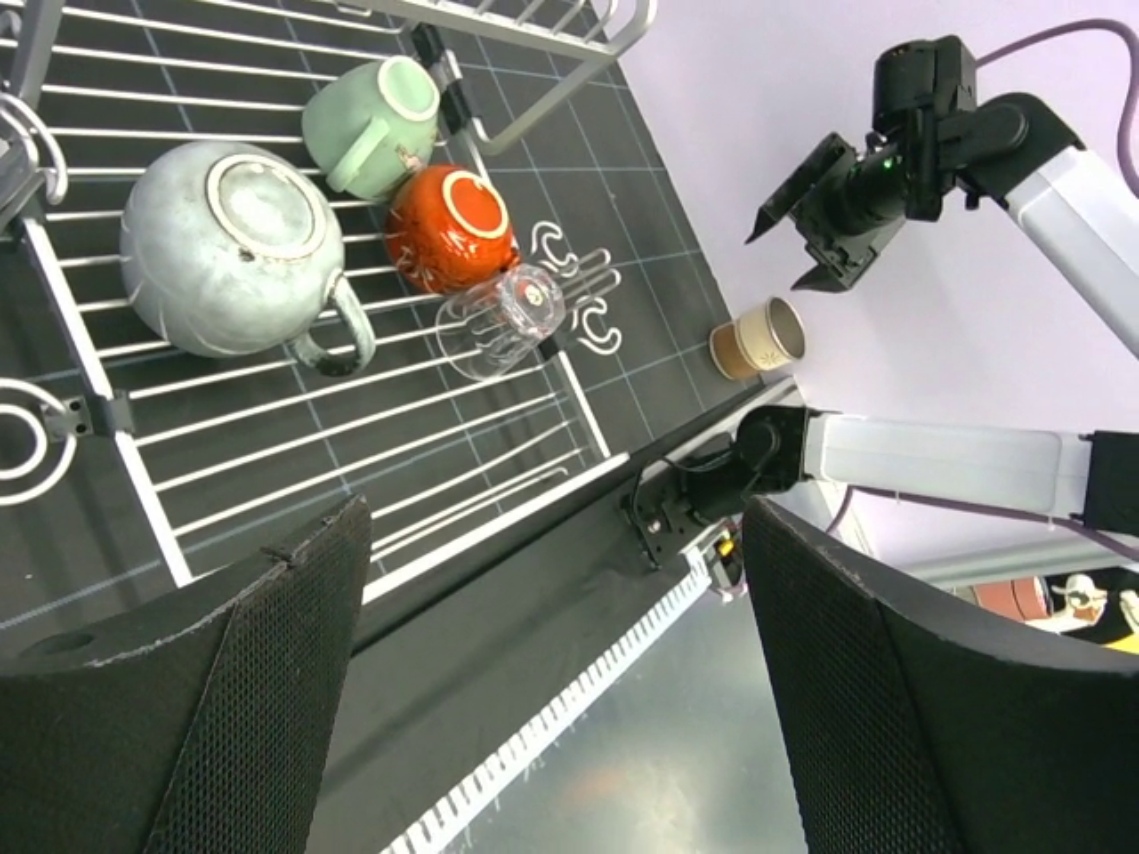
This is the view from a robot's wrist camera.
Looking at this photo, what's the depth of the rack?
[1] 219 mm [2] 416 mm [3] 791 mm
2

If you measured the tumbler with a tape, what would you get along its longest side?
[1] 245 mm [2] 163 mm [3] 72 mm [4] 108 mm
4

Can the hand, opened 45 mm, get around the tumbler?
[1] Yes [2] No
2

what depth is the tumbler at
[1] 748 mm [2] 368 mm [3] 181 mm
1

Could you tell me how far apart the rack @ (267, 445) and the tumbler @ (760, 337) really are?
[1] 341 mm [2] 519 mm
2

